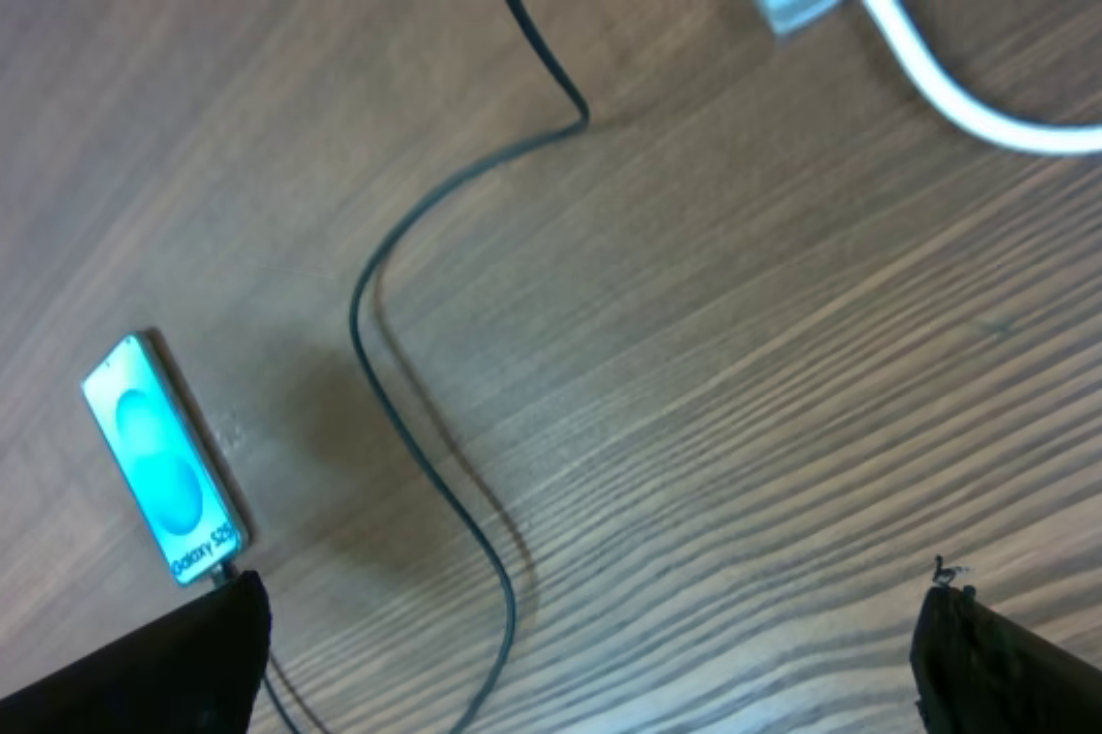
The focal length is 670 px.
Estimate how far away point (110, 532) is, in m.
0.433
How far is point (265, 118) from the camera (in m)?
0.352
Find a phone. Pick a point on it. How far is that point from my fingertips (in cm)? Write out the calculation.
Where the fingertips would meet: at (591, 616), depth ≈ 9.5 cm
Phone: at (160, 455), depth ≈ 39.5 cm
Forward = object depth − fingertip depth = 39.5 − 9.5 = 30.0 cm
Right of the fingertips ≈ -25.7 cm
Down from the fingertips ≈ 1.6 cm
Total distance = √(forward² + right² + down²) = √(30.0² + (-25.7)² + 1.6²) = 39.5 cm
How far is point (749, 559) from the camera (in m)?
0.280
